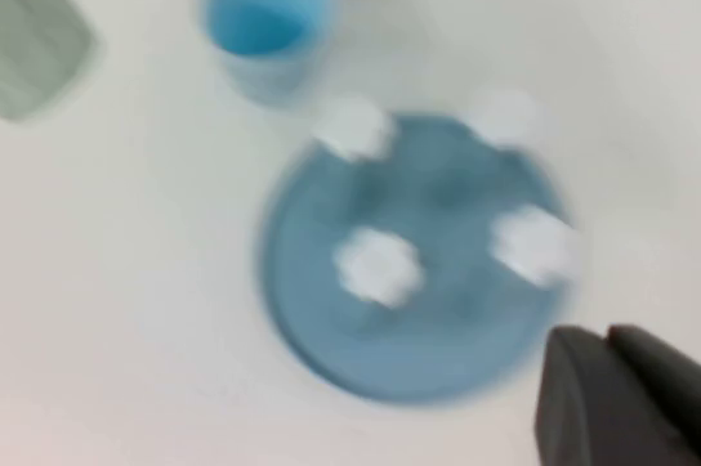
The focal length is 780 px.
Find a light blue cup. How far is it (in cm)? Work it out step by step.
Pixel: (269, 1)
Edges: (208, 1), (319, 43)
Size in the image = sqrt((319 - 208)^2 + (43 - 1)^2) = 119 px
Actual size ≈ 7.0 cm
Distance = focal length * actual size / size in the image = 780 * 7.0 / 119 = 45.9 cm
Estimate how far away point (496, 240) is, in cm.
48.8
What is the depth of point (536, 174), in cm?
50.0
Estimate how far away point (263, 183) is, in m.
0.507
